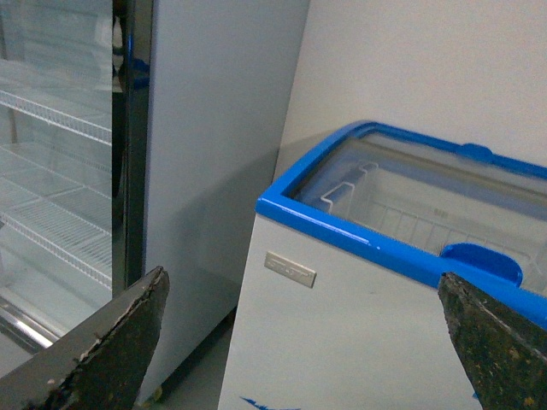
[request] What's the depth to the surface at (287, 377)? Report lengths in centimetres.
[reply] 49.7 centimetres
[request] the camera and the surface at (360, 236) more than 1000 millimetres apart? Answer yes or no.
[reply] no
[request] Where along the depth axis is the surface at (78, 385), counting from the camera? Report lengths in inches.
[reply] 2.4 inches
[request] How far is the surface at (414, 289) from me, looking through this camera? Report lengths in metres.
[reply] 0.372 metres
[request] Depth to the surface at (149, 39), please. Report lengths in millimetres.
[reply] 466 millimetres
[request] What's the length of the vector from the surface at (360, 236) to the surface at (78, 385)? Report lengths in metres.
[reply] 0.356 metres
